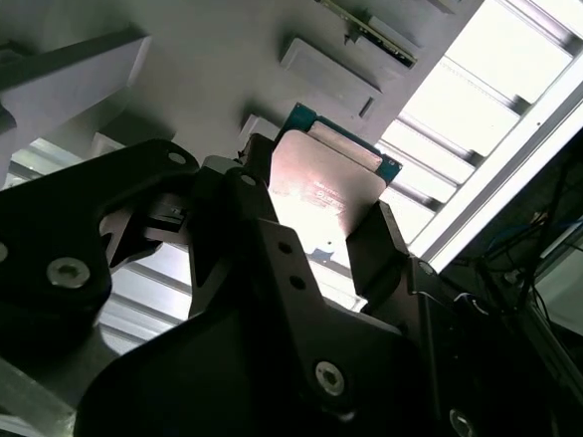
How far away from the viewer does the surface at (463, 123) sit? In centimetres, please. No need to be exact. About 24cm from the camera.
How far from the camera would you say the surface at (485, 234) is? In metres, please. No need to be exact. Its depth is about 1.25m.
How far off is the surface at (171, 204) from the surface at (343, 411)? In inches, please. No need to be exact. 3in or so.
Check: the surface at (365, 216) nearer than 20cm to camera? Yep
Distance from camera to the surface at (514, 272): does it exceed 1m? Yep
